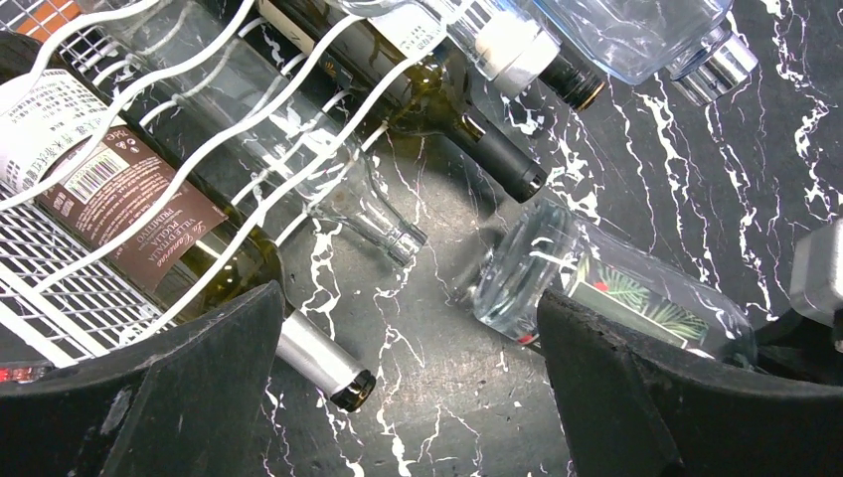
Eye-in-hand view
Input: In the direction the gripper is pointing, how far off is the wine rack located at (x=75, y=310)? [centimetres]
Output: I'd say 0.9 cm.
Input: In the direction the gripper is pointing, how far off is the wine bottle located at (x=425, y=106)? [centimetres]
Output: I'd say 16.9 cm.
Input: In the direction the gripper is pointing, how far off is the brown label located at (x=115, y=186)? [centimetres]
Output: I'd say 8.1 cm.
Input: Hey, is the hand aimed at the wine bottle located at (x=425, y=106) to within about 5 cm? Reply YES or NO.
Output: YES.
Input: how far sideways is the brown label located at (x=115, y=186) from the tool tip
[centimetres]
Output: 15.1 cm left or so.
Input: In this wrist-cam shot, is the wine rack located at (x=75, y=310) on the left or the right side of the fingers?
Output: Pretty sure it's left.
